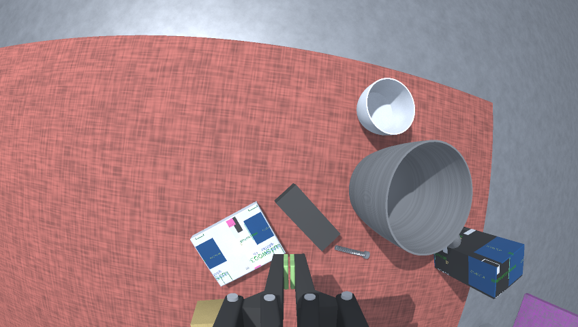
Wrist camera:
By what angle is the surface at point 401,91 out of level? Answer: Around 87 degrees
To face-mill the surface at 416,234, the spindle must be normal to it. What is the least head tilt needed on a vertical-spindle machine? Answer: Around 86 degrees
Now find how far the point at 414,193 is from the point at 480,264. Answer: Around 10.3 centimetres
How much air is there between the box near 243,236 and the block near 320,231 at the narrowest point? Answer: Around 1.4 centimetres
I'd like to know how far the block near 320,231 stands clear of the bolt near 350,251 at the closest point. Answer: Around 1.1 centimetres
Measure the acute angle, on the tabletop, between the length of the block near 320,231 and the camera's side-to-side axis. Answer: Around 48 degrees
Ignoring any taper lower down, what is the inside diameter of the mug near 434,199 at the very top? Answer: Around 8.5 centimetres
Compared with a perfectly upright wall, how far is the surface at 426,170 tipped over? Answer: Around 6 degrees
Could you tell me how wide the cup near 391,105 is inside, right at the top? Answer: Around 4.9 centimetres
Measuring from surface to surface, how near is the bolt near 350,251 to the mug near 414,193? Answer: Around 2.7 centimetres
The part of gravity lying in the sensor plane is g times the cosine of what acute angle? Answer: Around 81 degrees
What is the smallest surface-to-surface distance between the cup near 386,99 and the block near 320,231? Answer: Around 8.3 centimetres
